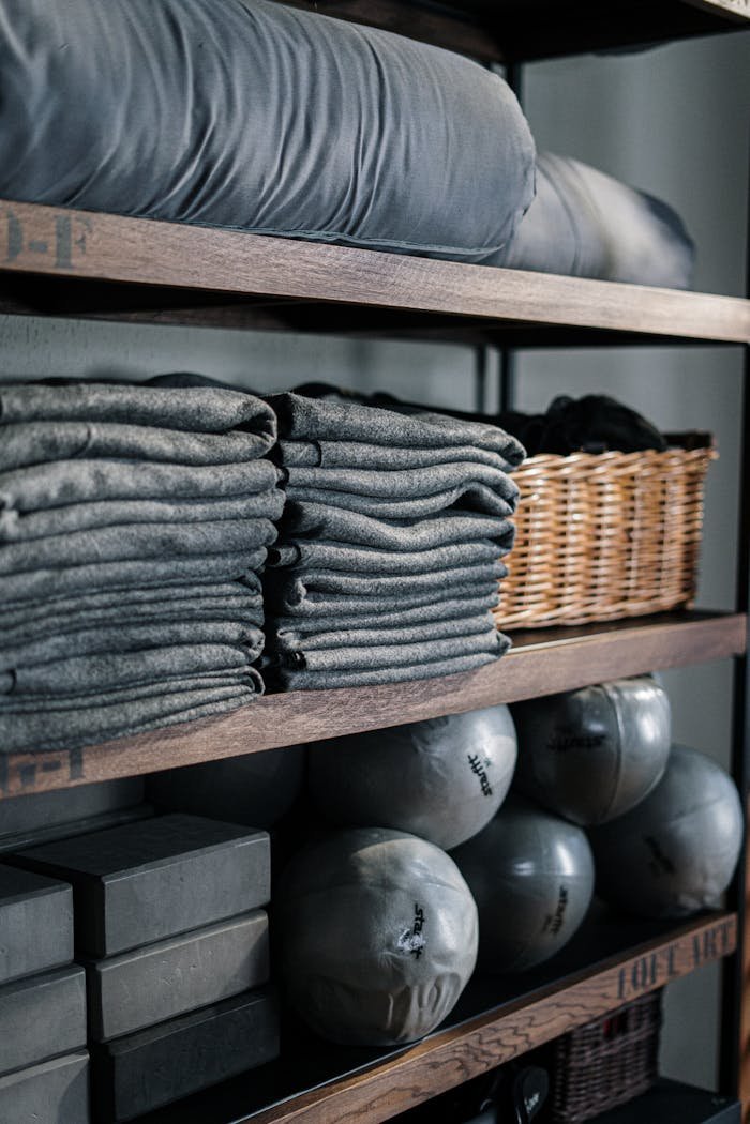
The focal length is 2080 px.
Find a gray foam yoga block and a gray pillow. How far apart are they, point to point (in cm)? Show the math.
Gray foam yoga block: pixel (155, 878), depth ≈ 206.5 cm
Gray pillow: pixel (598, 230), depth ≈ 247.5 cm
Offset across the image ≈ 85.9 cm
Depth offset = 247.5 − 206.5 = 41.0 cm
Distance = √(offset across the image² + depth offset²) = √(85.9² + 41.0²) = 95.2 cm
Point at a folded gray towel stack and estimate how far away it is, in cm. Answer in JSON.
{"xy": [385, 543], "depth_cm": 209.6}
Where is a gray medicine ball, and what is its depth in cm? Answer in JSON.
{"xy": [374, 936], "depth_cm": 215.3}
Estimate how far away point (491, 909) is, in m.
2.428
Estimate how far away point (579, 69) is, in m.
3.150
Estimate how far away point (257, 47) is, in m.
1.924
